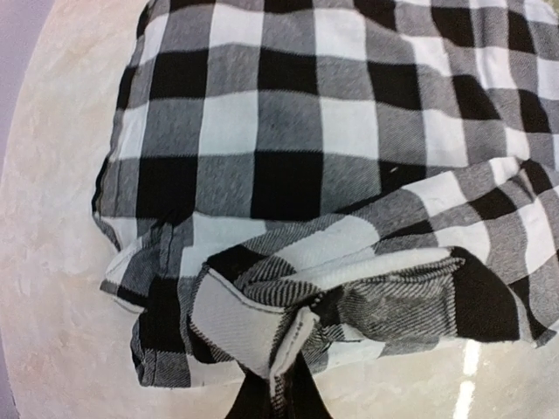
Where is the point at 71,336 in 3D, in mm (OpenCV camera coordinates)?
(-155, 99, 171)

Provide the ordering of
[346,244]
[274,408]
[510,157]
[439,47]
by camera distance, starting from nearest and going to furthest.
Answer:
[274,408] < [346,244] < [510,157] < [439,47]

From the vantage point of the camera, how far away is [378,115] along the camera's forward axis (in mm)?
182

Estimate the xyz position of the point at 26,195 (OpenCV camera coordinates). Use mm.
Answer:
(-208, -7, 186)

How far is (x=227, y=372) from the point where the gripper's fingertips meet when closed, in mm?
83

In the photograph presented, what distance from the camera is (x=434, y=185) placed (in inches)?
6.48

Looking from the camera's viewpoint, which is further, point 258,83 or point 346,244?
point 258,83

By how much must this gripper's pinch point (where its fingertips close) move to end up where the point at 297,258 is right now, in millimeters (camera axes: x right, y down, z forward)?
(9, -28, 44)

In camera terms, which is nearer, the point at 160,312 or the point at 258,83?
the point at 160,312

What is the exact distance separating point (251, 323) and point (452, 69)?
0.240 meters

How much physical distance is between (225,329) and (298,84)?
15.7cm

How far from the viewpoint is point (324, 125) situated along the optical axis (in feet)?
0.579

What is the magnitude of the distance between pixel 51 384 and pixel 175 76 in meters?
0.265

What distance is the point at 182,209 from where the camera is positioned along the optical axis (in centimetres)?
17.6

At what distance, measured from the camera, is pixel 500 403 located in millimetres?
163

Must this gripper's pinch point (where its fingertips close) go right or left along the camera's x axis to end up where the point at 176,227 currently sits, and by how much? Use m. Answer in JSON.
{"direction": "left", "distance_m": 0.059}

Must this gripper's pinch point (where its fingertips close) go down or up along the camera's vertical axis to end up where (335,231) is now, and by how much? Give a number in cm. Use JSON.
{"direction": "up", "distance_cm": 3.9}

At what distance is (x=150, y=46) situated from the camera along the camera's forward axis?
194 mm

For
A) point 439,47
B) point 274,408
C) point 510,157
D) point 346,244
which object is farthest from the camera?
point 439,47

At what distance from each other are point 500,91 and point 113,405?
406 mm

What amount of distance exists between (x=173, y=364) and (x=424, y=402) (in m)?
0.177

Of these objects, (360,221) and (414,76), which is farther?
(414,76)

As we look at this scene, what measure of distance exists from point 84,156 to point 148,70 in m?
0.081

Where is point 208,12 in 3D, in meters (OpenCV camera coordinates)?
(-0.052, -0.146, 0.190)

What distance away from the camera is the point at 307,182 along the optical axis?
0.171 metres

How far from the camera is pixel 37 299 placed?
0.572ft

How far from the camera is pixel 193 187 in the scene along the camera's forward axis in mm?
179
